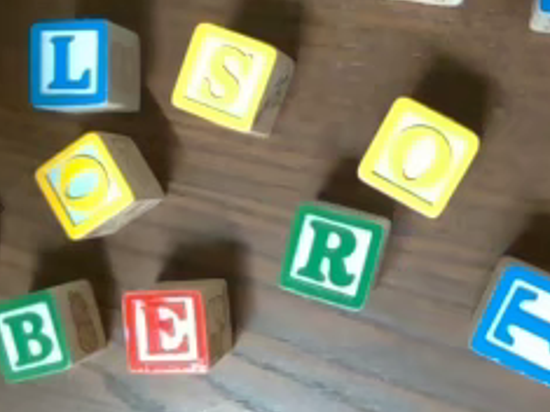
Along the image's horizontal, which way should someone push the yellow-faced cube at (420, 153) to move it toward the yellow cube at (239, 71), left or right?
=> Left.
If this picture were rotated 180 degrees, would the yellow cube at (239, 71) end up to the right or left of the yellow-faced cube at (420, 153)?
=> Right.
